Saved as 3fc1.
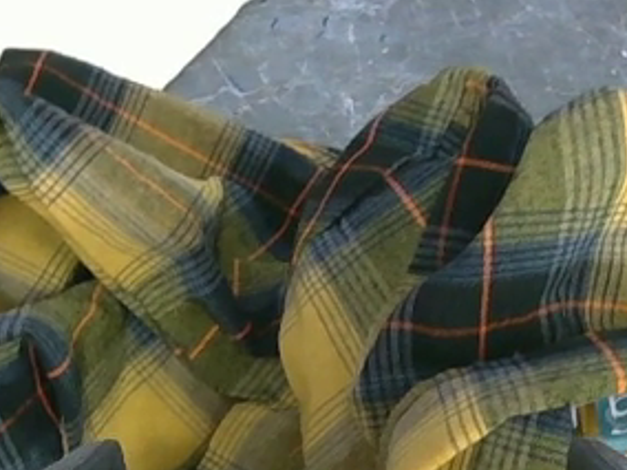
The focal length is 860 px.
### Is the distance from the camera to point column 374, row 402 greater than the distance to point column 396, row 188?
no

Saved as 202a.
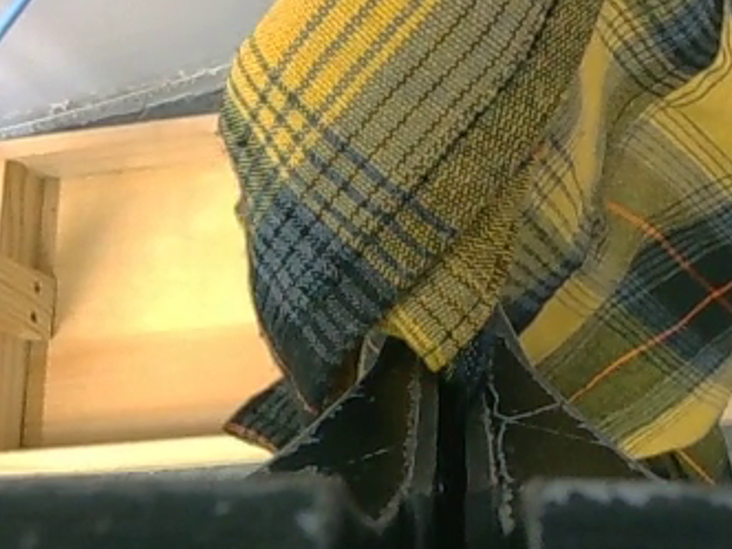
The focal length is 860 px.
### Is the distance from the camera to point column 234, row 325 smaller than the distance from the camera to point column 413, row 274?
no

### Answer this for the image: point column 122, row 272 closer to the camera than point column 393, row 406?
no

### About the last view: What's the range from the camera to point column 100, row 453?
571 mm

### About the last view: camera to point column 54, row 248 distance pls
669 mm

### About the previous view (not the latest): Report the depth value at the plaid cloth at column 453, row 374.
232 mm

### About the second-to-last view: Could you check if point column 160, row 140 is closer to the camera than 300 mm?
no

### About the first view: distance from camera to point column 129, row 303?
348 mm

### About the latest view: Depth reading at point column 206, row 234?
645 mm

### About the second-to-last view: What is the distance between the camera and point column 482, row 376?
223 mm

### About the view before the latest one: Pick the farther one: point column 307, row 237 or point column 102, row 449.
point column 307, row 237

